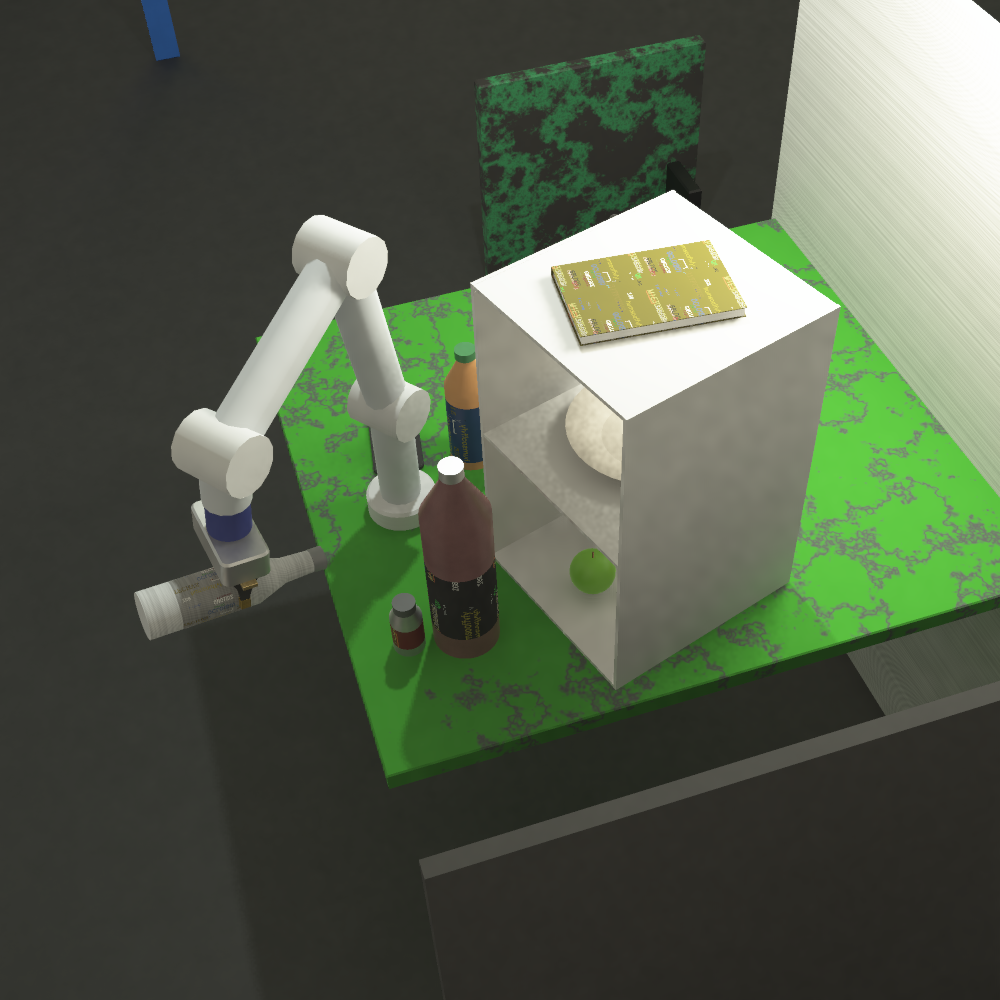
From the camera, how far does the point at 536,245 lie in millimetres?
3256

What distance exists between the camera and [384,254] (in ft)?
5.02

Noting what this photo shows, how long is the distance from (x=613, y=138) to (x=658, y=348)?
1843 millimetres

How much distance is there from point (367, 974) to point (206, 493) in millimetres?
1012

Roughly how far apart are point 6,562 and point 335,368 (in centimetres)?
105.9

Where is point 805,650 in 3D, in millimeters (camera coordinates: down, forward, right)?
(193, 1697, 392)

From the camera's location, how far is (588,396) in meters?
1.66

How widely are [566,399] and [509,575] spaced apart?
0.27 meters

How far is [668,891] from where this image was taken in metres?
1.34

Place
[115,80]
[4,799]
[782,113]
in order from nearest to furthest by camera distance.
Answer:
[4,799], [782,113], [115,80]

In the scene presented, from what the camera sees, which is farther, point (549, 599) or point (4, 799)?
point (4, 799)

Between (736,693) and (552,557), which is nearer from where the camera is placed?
(552,557)

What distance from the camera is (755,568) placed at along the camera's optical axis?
1.69m

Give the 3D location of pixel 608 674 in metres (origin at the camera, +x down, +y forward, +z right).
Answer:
(0.221, 1.677, 0.138)

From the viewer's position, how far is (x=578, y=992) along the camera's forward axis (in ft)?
4.77

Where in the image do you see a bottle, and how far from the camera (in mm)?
(213, 595), 1578 mm

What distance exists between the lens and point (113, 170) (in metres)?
3.76

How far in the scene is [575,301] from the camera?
4.715 ft
